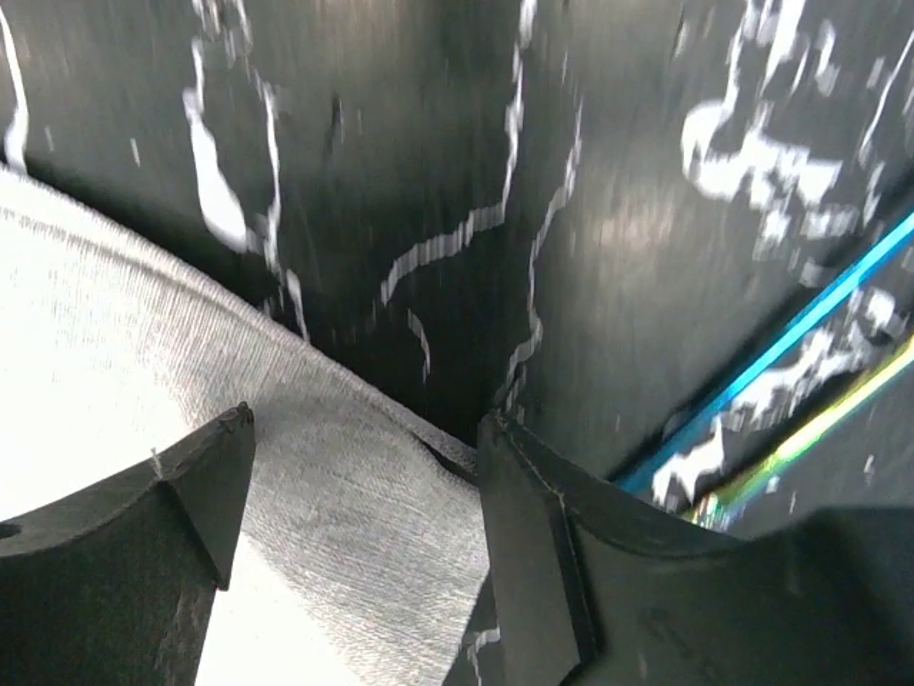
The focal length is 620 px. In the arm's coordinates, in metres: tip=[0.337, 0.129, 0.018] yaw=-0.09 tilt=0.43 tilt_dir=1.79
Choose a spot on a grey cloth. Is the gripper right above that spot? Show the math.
Grey cloth: pixel (16, 349)
Spot straight below the gripper: (363, 416)
Offset right in the picture ~ -0.086 m
Offset up in the picture ~ 0.014 m
Picture right, in the arm's axes = (cos(yaw), sin(yaw)) = (cos(-0.09), sin(-0.09)) = (0.996, -0.090)
Picture up, in the arm's axes = (-sin(yaw), cos(yaw)) = (0.090, 0.996)
Move = offset right * picture right + offset up * picture up = -0.086 * (0.996, -0.090) + 0.014 * (0.090, 0.996) = (-0.084, 0.022) m
Goal = tip + move = (0.337, 0.129) + (-0.084, 0.022) = (0.253, 0.151) m
Length of the move = sqrt((-0.084)**2 + 0.022**2) = 0.087 m
Lined up (within 0.02 m)? 0.087 >= 0.02, so no
